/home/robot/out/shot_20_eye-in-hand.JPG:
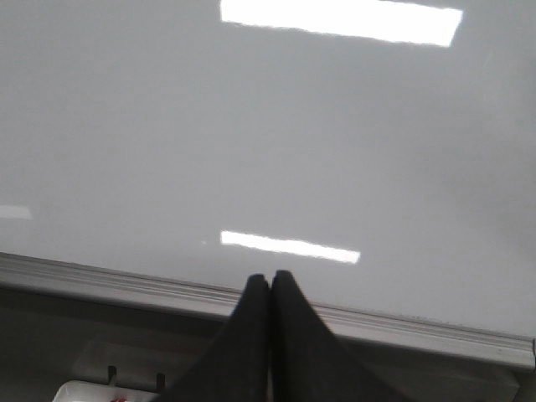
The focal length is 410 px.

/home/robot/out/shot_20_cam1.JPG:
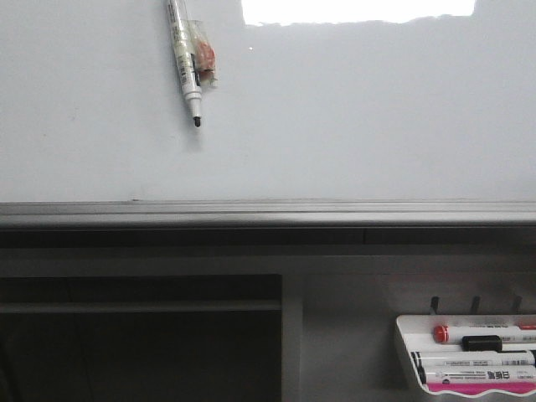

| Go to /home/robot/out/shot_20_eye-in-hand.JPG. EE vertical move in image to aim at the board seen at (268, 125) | Up |
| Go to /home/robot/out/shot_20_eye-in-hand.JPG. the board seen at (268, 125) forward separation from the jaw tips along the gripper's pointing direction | 18 cm |
